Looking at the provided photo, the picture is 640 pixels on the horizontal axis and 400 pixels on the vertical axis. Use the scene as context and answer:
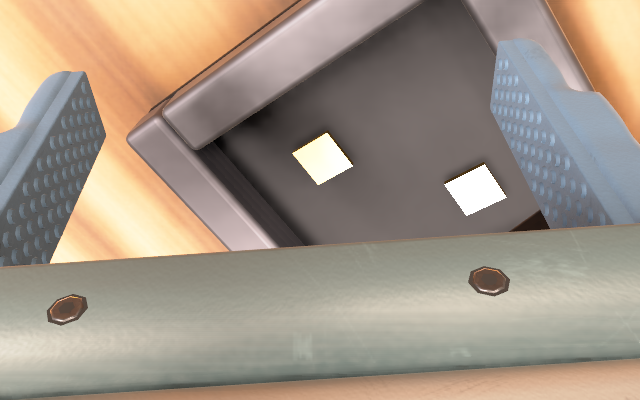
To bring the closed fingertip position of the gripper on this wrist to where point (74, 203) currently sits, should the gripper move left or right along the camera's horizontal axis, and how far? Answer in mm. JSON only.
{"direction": "left", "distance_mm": 51}

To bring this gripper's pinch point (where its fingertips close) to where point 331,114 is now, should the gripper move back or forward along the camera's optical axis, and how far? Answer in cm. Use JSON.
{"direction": "forward", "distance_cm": 5.5}

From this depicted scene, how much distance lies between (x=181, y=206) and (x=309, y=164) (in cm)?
6.7

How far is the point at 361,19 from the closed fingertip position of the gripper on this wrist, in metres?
0.034

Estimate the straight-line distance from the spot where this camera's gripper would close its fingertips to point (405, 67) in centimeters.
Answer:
5.6

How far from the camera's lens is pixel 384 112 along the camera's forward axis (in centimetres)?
21.2

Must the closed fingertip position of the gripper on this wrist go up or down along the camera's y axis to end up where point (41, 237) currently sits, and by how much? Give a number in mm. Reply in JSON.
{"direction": "down", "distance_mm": 37}

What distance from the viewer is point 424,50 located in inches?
7.80

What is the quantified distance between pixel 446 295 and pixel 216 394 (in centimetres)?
2.8

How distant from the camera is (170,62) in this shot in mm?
224

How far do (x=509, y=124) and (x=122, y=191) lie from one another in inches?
6.81

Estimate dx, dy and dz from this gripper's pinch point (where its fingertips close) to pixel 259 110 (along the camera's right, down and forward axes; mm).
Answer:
(-15, -3, 59)

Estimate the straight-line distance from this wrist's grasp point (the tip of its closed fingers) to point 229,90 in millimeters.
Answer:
43

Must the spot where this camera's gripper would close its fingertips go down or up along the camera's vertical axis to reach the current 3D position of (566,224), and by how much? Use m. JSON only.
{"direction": "down", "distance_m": 0.034}

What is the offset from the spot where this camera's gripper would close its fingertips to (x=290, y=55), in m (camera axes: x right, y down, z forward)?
(-0.002, -0.015, 0.026)

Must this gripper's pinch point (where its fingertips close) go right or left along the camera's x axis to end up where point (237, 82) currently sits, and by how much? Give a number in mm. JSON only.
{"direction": "left", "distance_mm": 20}

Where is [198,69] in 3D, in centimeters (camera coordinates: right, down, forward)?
(-4.5, -4.8, 22.3)

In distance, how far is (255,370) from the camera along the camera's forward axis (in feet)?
0.212

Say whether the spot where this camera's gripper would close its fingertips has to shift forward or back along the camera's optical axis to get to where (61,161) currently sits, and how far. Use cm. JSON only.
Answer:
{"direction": "back", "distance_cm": 2.5}

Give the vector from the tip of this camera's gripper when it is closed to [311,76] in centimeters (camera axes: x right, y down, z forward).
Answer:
(0.4, -1.3, 4.8)
